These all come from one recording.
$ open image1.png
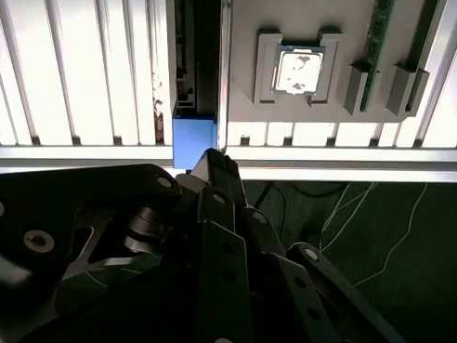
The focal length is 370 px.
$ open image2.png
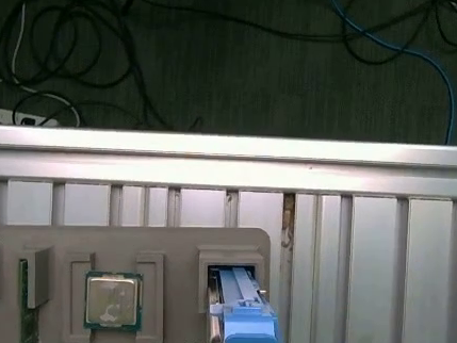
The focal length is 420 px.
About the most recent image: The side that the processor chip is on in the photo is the left.
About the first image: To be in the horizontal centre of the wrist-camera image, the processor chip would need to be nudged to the left.
